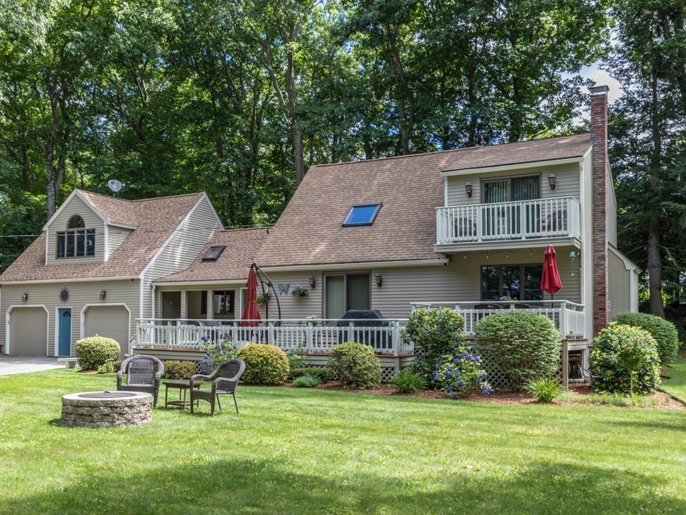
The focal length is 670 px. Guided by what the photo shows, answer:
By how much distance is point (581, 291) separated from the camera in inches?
716

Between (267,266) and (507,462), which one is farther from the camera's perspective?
(267,266)

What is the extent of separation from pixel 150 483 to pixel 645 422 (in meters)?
8.32

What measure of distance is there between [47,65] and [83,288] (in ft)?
48.7

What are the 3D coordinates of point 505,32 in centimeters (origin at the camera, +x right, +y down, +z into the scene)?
(788, -1088, 3253)

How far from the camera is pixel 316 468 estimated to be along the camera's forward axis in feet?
25.5

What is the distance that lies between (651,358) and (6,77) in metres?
33.2

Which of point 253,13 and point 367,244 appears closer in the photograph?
point 367,244

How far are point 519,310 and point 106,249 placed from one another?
17.2 meters

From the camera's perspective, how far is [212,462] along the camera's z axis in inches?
314

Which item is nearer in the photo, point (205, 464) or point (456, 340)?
point (205, 464)

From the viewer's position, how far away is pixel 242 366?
12.0 m

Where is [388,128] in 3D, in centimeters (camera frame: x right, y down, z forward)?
(224, -630, 3273)

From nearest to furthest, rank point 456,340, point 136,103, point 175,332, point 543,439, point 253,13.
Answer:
point 543,439 → point 456,340 → point 175,332 → point 253,13 → point 136,103

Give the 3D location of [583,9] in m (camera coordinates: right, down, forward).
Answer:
(10.46, -10.76, 29.19)

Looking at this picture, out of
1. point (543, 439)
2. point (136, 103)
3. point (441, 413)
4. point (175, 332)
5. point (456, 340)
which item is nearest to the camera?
point (543, 439)

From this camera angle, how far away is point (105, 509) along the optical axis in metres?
6.18

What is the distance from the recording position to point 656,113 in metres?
29.2

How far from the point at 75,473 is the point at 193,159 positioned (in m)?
31.2

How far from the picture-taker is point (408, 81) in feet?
111

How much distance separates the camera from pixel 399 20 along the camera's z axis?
31294 millimetres

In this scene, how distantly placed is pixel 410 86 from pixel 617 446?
26593mm

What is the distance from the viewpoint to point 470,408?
1267 cm
